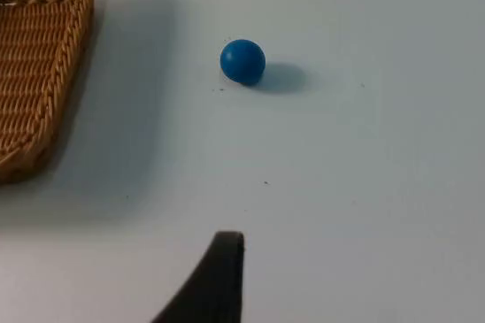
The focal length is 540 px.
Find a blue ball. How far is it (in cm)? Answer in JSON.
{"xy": [242, 57], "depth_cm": 50.5}
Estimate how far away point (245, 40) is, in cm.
52.2
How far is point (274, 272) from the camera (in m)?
0.402
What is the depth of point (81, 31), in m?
0.539
